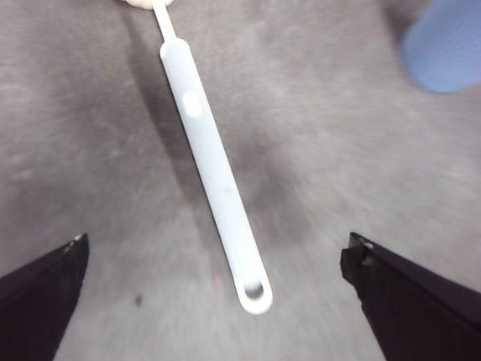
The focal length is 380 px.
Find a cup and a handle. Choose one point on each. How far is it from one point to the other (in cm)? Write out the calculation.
Cup: at (447, 39), depth ≈ 23.7 cm
Handle: at (211, 165), depth ≈ 22.4 cm
Difference across the image ≈ 16.6 cm
Depth difference = 23.7 − 22.4 = 1.3 cm
Total distance = √(difference across the image² + depth difference²) = √(16.6² + 1.3²) = 16.7 cm
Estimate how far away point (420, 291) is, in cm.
9.4
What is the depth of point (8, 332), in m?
0.089
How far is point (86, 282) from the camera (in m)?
0.209
